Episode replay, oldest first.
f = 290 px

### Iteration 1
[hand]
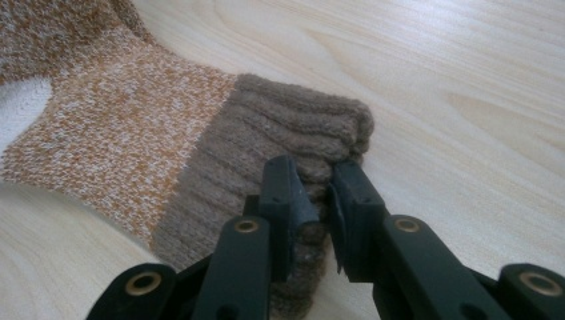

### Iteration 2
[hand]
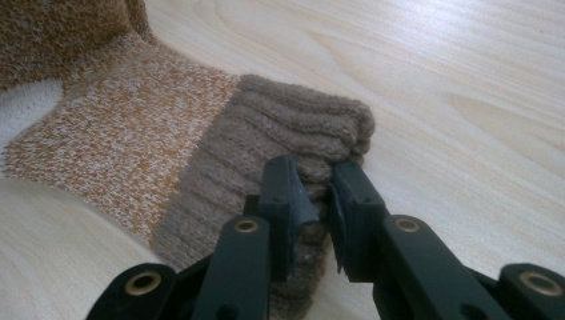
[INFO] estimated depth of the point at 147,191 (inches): 5.0
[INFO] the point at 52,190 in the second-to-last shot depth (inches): 5.3
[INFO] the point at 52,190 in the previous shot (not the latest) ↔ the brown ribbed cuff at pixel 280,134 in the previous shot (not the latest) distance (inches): 4.4
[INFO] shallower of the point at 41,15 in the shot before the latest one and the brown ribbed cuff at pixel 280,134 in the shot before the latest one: brown ribbed cuff at pixel 280,134 in the shot before the latest one
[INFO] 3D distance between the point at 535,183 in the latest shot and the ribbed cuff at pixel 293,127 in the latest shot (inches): 4.5
